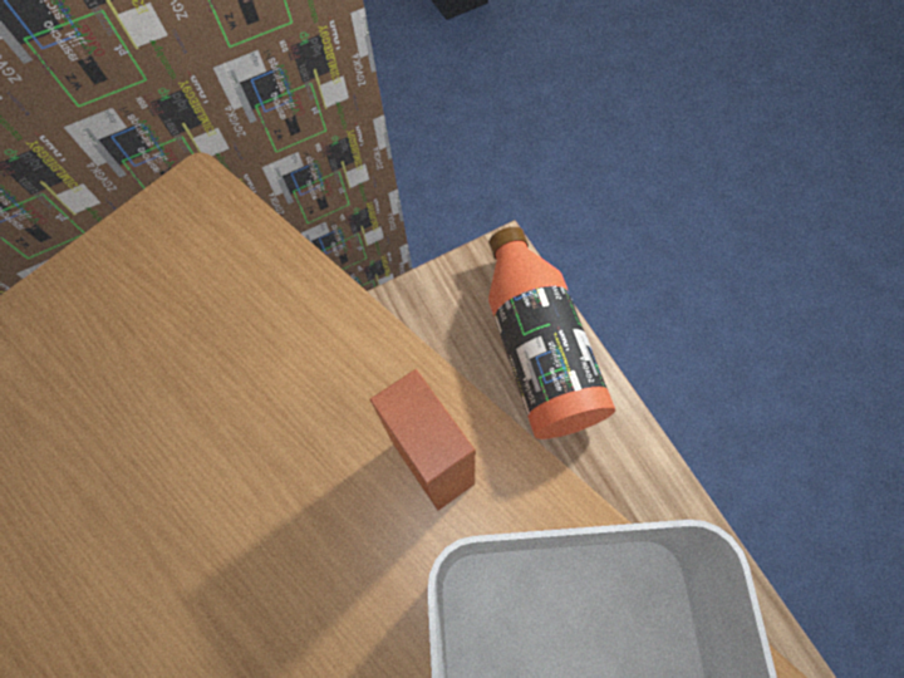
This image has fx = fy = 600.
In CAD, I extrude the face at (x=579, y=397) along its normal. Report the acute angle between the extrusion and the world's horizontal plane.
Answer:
~86 deg
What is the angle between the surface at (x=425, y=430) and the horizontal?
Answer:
~0 deg
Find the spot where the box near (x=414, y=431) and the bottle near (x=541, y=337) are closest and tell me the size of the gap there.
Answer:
~5.2 centimeters
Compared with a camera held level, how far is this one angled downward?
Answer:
~67 deg
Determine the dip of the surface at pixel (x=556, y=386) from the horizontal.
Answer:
~19 deg
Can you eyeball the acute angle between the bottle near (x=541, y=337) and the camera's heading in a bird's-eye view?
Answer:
~11 deg
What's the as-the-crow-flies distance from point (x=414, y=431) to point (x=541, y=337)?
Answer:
~12.8 centimeters
